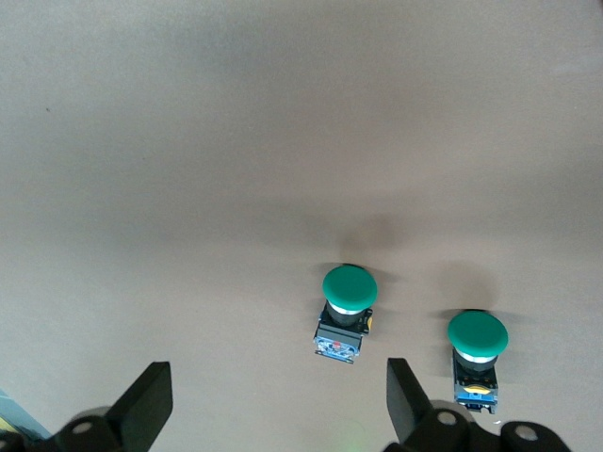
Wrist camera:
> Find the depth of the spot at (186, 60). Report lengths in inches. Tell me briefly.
8.3 inches, roughly.
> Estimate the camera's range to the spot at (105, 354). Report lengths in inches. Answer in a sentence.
Its depth is about 17.8 inches.
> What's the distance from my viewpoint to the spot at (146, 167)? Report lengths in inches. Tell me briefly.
Maybe 10.4 inches.
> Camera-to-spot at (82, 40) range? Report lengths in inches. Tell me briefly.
8.6 inches, roughly.
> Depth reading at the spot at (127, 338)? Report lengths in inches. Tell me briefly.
Approximately 16.3 inches.
